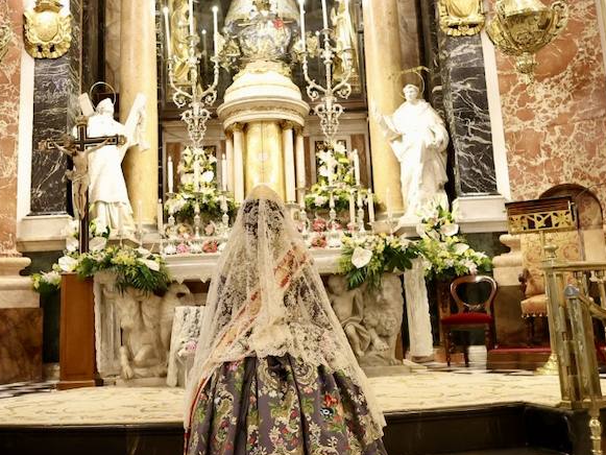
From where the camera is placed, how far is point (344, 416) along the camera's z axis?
2424mm

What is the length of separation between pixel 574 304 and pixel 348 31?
9844 millimetres

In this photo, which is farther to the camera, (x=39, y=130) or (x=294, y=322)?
(x=39, y=130)

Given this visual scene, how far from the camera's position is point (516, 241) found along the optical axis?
8.34 metres

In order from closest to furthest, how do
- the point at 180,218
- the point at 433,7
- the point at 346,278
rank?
the point at 346,278 < the point at 180,218 < the point at 433,7

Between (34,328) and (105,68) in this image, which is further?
(105,68)

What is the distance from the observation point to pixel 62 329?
6.48 meters

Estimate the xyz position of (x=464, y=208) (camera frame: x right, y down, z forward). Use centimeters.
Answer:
(191, -24, 857)

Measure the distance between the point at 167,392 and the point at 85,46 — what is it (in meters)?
5.98

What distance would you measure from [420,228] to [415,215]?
154cm

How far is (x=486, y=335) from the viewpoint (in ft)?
26.1

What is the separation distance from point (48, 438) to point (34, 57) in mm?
6314

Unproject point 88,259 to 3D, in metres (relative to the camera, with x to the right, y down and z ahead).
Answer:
(-1.87, 0.27, 6.18)

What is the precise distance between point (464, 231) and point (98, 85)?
5.08m

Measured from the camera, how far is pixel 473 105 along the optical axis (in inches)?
346

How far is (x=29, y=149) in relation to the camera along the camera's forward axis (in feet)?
28.4

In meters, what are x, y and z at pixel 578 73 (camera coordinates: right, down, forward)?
(3.11, -1.76, 8.13)

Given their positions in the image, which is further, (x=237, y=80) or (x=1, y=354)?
(x=237, y=80)

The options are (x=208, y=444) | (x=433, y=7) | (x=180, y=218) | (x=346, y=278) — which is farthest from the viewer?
(x=433, y=7)

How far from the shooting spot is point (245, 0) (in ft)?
39.4

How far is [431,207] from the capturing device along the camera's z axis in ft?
26.8

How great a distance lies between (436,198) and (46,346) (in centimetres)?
493

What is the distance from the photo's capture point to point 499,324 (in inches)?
323
